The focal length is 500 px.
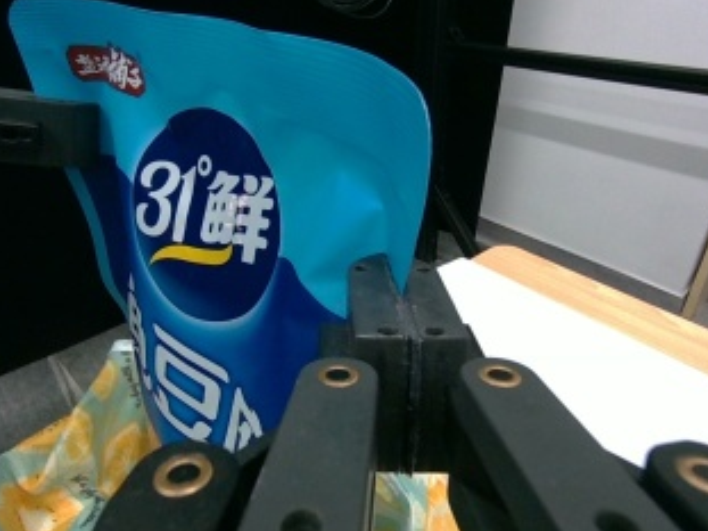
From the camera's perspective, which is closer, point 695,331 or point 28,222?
point 695,331

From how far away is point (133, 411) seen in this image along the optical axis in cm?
29.8

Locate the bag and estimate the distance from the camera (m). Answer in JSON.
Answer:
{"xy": [228, 219], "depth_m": 0.163}

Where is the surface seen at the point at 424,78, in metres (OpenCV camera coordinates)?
(0.194, -0.516, 1.366)

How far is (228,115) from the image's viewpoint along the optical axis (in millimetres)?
150

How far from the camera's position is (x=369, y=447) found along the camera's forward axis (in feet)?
0.18

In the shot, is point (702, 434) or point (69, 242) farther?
point (69, 242)

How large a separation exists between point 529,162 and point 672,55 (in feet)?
1.56

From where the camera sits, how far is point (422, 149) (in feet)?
0.33

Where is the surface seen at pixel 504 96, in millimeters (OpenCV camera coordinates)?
(472, -530, 1559)

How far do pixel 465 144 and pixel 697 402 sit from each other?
3.824 feet

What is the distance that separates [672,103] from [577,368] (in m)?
1.12

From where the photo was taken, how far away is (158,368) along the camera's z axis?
0.20 metres

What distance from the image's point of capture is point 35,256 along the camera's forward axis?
3.632ft

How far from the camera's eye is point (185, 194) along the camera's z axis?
0.17 metres

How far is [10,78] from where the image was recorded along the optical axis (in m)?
0.90

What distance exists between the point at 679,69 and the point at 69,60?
109.0 centimetres

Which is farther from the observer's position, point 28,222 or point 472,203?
point 472,203
